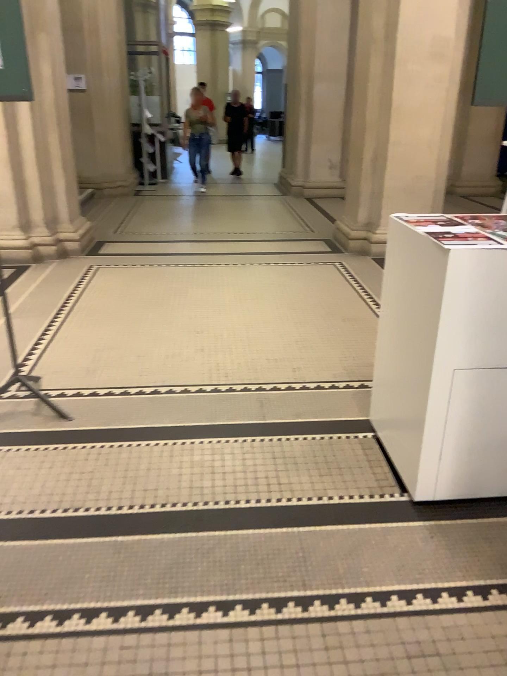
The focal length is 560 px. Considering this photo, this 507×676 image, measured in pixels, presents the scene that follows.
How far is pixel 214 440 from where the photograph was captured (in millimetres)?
2545

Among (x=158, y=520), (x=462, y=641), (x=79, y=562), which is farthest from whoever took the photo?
(x=158, y=520)

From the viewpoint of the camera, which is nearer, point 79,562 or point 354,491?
point 79,562

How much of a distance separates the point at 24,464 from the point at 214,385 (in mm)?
1052

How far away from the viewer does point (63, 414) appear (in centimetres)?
273

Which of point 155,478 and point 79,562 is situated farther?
point 155,478

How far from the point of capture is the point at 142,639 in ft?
5.19

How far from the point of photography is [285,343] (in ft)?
11.7

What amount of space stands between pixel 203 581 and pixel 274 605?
9.5 inches

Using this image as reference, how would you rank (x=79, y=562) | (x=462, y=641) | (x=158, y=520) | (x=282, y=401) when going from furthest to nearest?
(x=282, y=401)
(x=158, y=520)
(x=79, y=562)
(x=462, y=641)

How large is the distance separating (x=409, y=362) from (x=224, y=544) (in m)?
0.93

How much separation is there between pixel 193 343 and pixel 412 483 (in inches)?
72.2

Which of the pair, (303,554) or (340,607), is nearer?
(340,607)

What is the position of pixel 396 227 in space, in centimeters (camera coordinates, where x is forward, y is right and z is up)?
(210, 54, 39)

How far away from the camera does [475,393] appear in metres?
1.93

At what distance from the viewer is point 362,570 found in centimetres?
182

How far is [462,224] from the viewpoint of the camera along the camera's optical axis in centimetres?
211

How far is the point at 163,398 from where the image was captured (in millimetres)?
2895

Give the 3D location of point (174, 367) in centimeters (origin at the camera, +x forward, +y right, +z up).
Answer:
(324, -45, -21)

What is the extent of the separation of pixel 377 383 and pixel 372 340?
1.27 metres

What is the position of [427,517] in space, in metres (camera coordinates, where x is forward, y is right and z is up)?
(2.06, 0.64, -0.69)

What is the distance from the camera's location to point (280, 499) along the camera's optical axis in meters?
2.16

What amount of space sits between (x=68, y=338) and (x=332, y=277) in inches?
92.4
